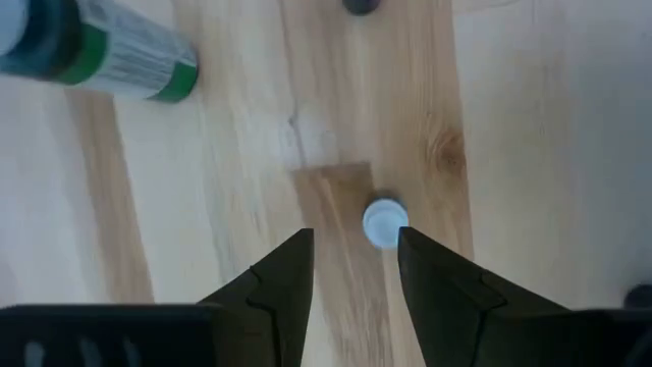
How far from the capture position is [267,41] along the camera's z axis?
16.2 centimetres

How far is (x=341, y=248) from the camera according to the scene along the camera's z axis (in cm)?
17.1

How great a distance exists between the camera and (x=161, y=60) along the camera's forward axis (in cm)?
13.8

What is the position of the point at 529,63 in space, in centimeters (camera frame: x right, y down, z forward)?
(9.0, -5.5, 14.6)

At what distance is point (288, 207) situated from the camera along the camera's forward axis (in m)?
0.172

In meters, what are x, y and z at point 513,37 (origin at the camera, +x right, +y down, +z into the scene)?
(0.083, -0.067, 0.146)

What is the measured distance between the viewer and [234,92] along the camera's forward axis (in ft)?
0.551

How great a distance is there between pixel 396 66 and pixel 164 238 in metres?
0.154

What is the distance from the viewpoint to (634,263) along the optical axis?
0.493 ft

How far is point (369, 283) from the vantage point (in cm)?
17.1

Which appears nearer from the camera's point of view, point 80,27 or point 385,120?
point 80,27

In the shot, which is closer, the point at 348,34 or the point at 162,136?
the point at 348,34

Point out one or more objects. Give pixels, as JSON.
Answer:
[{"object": "small white-capped bottle", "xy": [384, 222]}]

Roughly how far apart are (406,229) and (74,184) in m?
0.192

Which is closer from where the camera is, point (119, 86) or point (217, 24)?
point (119, 86)

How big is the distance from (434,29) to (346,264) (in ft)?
0.397

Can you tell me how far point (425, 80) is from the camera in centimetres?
15.4

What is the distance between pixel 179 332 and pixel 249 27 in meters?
0.160
